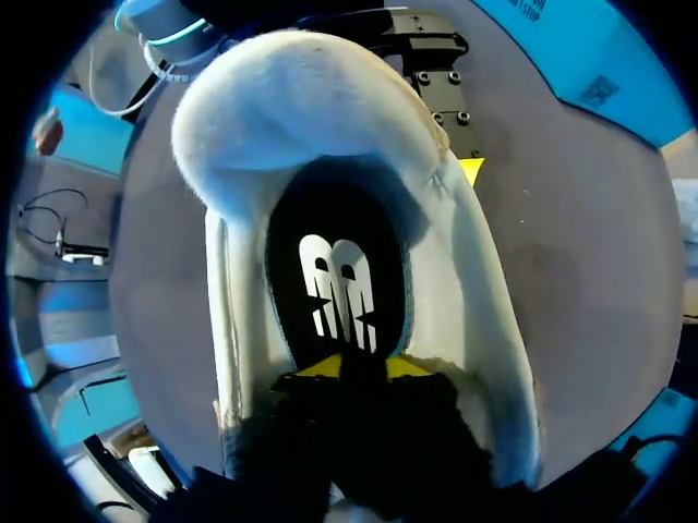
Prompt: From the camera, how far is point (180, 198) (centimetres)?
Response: 16.2

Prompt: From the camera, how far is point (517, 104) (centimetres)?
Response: 11.8

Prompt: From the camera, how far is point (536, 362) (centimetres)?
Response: 11.6

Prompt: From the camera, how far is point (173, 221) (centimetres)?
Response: 16.3

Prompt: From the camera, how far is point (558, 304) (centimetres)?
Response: 11.4

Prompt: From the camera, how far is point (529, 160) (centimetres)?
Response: 11.8

